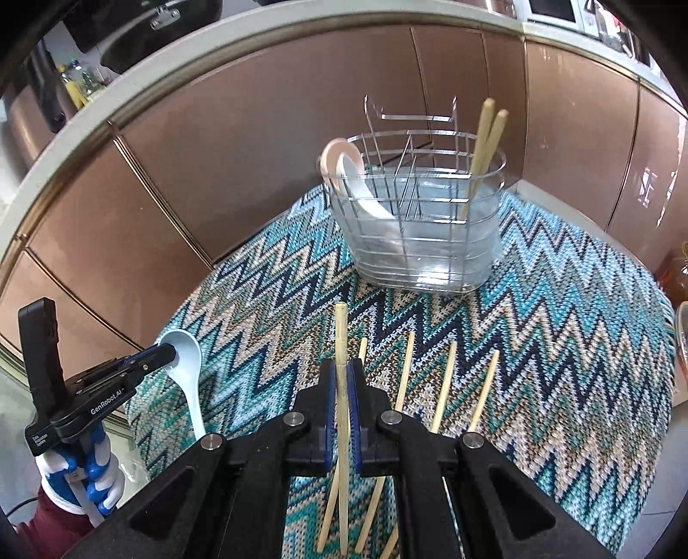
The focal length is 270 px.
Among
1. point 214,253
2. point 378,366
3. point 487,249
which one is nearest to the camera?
point 487,249

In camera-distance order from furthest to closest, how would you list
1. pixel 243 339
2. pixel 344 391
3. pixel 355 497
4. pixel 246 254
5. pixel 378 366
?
pixel 246 254, pixel 243 339, pixel 378 366, pixel 355 497, pixel 344 391

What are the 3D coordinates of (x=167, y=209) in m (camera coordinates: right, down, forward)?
(-0.276, -0.144, 0.339)

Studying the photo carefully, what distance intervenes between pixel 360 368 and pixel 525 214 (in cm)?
32.1

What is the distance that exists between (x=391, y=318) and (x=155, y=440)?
1.006 feet

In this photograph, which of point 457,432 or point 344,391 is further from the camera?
point 457,432

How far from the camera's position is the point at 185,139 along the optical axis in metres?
0.289

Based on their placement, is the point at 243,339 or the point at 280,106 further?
the point at 280,106

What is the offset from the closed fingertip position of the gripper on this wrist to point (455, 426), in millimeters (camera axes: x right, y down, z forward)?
(88, 61, 44)

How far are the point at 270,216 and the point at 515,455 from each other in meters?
0.491

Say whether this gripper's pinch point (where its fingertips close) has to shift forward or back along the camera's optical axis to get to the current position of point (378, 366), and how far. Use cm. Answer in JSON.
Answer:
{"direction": "forward", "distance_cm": 9.2}

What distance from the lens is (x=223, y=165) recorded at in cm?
35.0

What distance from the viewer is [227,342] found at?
0.920 feet

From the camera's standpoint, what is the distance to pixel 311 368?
237 mm

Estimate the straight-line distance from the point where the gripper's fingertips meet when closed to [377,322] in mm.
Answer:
124

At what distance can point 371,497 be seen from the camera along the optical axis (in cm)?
15.7

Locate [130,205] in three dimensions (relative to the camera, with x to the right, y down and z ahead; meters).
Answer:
(-0.325, -0.146, 0.295)

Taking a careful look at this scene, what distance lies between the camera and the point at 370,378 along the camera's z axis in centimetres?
21.8

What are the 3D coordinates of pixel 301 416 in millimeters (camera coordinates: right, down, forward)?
(-12, 37, 78)

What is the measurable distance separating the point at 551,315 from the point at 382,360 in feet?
0.568

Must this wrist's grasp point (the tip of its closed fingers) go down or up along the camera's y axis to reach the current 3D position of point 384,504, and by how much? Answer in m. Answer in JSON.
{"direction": "down", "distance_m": 0.116}

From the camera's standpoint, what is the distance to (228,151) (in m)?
0.339

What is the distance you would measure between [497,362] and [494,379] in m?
0.016

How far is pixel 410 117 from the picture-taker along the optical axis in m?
0.457

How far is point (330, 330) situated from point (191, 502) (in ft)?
0.712

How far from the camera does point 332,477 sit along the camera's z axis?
174 mm

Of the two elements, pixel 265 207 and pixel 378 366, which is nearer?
pixel 378 366
